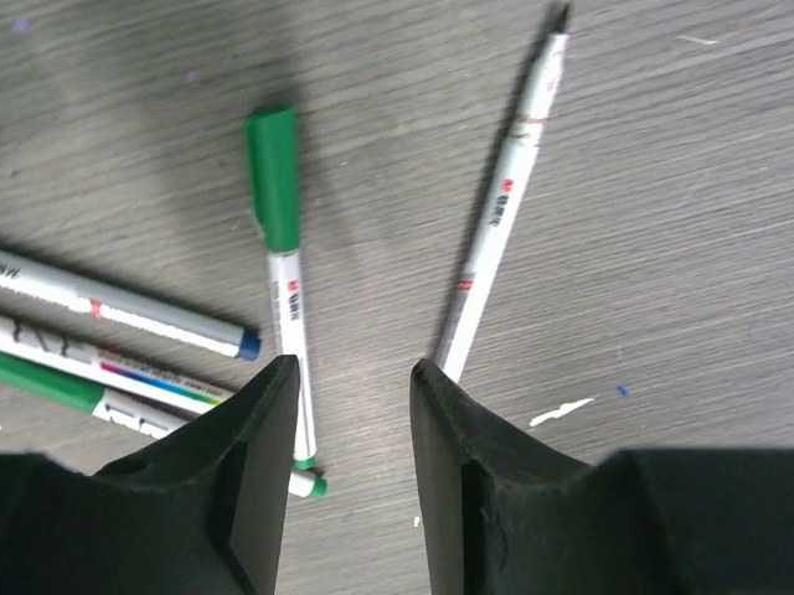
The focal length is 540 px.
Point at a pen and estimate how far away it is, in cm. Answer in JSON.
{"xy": [520, 148], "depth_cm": 15.9}
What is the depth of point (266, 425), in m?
0.096
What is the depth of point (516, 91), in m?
0.154
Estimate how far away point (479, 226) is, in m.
0.173
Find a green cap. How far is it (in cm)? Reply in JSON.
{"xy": [268, 124], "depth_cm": 14.2}
